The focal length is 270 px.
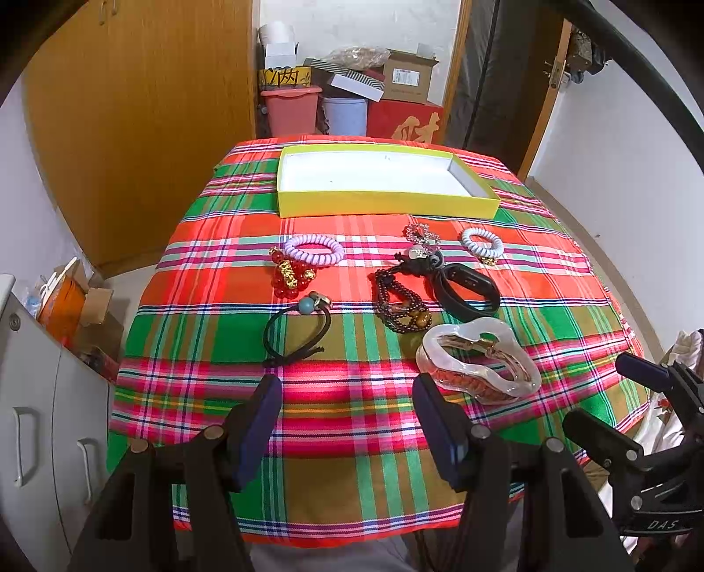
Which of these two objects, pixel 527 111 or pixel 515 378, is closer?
pixel 515 378

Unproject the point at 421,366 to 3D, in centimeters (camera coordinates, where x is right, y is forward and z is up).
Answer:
(5.1, 18.3, -4.2)

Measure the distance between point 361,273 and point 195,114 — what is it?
72.0 centimetres

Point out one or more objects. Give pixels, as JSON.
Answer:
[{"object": "white coil bracelet", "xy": [483, 241]}, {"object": "wooden wardrobe", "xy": [141, 122]}, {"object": "white cabinet", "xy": [39, 396]}, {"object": "black wristband", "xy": [469, 293]}, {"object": "purple coil bracelet", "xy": [313, 249]}, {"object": "black hair tie", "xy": [295, 332]}]

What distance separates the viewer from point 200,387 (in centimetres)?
16.5

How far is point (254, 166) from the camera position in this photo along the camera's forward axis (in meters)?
0.367

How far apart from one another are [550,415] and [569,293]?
0.579ft

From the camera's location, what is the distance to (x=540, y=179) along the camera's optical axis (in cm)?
157.1

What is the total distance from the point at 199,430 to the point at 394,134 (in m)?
1.345

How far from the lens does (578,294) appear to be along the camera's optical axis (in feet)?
0.842

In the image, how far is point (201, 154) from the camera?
24.44 inches

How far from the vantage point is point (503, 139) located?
63.02 inches

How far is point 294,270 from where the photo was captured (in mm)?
216

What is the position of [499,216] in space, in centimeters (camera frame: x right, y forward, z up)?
(21.7, 33.3, 13.2)

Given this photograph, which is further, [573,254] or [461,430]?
[573,254]

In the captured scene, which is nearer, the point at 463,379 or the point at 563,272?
the point at 463,379

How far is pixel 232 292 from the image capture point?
217 millimetres

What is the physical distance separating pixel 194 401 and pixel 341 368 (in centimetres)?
10.9
